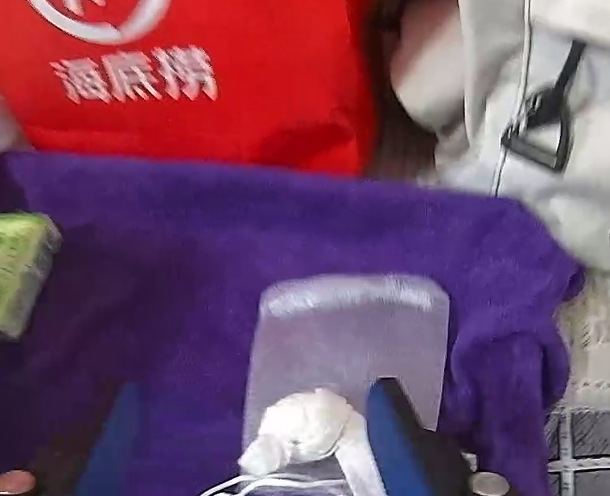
Operator: how far away is point [248, 480] from the camera in this shot
Answer in centimetres.
Robot: 18.4 cm.
Operator: which one is more distant the translucent drawstring pouch at [345, 347] or the purple towel at [202, 260]
Robot: The purple towel.
Operator: Which is further off, the green tissue packet at [3, 275] or point [310, 436]?
Robot: The green tissue packet at [3, 275].
Operator: Point [582, 163] — depth? Answer in centimetres.
Robot: 19.9 cm.
Operator: How far away from the viewer does point [310, 22] sit? Answer in centimetres.
Robot: 19.6 cm.
Operator: How far is the translucent drawstring pouch at [345, 347] located from the green tissue packet at [3, 275]? Answer in centimetres.
Robot: 18.7 cm.
Operator: camera to point [212, 361] distance pls
Answer in centimetres.
Robot: 22.4 cm.
